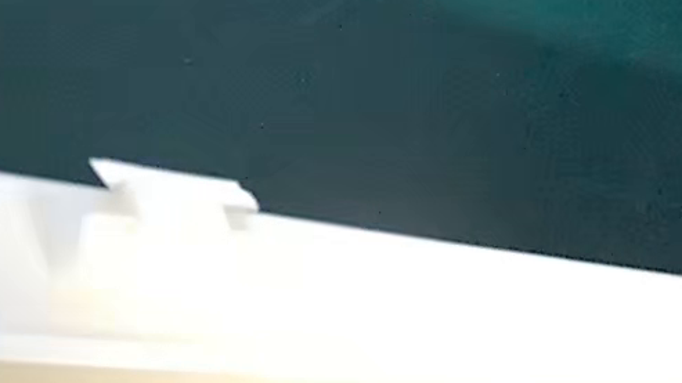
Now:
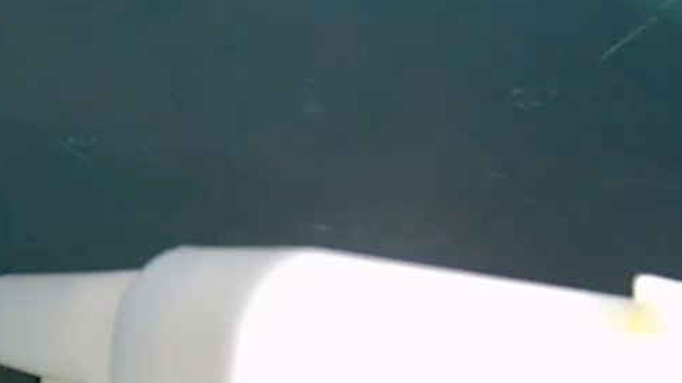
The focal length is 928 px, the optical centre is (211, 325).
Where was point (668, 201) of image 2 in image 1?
[408, 170]
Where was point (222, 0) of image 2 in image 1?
out of view
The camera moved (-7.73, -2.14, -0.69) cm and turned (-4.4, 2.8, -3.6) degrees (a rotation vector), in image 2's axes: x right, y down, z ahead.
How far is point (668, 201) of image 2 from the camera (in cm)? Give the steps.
In image 1: (408, 170)
Lens distortion: small, but non-square pixels can throw off triangulation
Depth ≈ 23.7 cm
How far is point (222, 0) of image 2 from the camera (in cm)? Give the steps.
In image 1: out of view, so can't triangulate
Depth ≈ 15.8 cm
